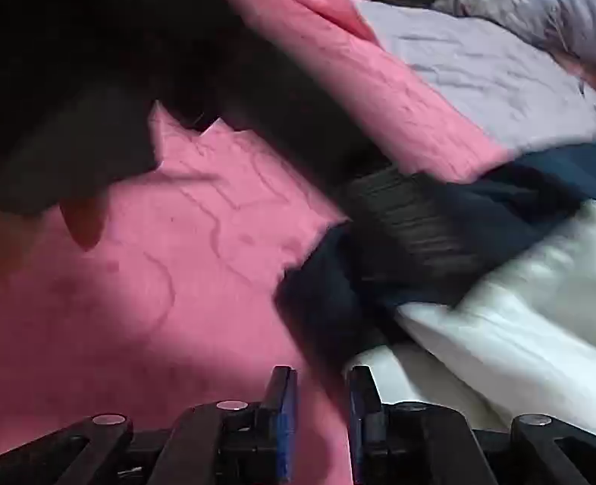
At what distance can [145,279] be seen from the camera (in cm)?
20.2

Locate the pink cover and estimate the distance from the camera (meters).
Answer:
(86, 332), 0.175 meters

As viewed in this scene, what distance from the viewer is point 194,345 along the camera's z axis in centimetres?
18.8

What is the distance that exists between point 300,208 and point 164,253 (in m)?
0.081

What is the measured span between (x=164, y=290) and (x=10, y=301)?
0.184ft

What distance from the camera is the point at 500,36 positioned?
84.5 centimetres

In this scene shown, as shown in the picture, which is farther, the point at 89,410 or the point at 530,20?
the point at 530,20

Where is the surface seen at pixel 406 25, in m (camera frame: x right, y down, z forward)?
(0.135, -0.275, 0.674)

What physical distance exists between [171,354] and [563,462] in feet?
0.448

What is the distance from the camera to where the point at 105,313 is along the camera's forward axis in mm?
184

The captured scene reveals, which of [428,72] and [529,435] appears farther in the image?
[428,72]

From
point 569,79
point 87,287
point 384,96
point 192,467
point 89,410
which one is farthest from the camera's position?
point 569,79

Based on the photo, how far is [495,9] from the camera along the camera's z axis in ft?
2.923

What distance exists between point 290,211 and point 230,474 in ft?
0.624

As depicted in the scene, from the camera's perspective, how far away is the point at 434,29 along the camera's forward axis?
705 millimetres

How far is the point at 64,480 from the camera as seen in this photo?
6.8 centimetres

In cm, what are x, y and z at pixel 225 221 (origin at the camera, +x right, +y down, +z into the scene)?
(-3.1, -0.9, 24.6)

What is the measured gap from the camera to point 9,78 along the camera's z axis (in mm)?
102
